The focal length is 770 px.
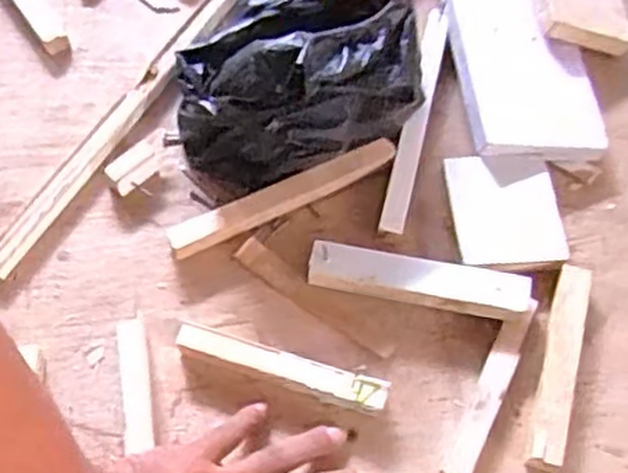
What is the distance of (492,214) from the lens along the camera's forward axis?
0.562 metres

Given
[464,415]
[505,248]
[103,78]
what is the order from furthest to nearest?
[103,78], [505,248], [464,415]

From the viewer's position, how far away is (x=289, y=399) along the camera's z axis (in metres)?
0.509

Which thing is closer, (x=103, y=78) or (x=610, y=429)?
(x=610, y=429)

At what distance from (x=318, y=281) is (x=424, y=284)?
74 millimetres

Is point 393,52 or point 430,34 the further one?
point 430,34

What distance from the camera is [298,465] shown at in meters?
0.466

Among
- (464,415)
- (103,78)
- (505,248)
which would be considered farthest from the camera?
(103,78)

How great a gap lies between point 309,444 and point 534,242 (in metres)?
0.215

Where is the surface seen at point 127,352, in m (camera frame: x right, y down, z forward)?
(-0.120, 0.074, 0.490)

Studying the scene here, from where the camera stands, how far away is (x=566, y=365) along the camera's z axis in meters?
0.516

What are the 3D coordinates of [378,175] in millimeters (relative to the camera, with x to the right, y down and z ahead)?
(49, -46, 591)

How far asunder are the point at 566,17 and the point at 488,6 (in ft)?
0.205

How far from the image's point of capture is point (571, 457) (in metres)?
0.498

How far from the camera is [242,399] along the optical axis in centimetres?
50.9

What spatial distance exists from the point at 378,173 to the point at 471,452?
8.53 inches

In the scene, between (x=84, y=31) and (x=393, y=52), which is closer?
(x=393, y=52)

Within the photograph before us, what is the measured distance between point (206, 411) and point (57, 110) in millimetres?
270

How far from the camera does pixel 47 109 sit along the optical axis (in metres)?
0.607

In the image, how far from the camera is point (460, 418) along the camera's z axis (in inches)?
19.90

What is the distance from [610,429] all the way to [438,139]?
246mm

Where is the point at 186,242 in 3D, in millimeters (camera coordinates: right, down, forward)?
(-90, 5, 542)

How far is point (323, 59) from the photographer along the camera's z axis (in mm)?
505
